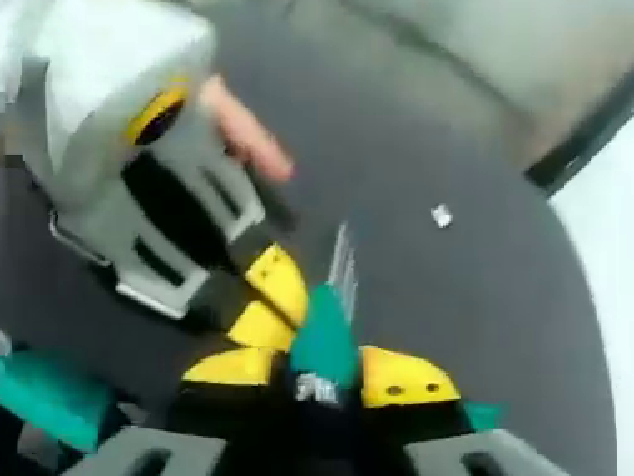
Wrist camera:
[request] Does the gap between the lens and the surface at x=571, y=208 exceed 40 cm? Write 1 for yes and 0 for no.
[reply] 1
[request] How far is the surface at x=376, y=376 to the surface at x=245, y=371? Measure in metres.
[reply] Close to 0.036 m.
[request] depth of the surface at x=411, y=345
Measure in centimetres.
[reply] The depth is 21.4 cm.
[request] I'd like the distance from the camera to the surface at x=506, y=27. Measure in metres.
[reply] 0.414 m or so.
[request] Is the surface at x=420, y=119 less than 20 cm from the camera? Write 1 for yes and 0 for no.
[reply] 0
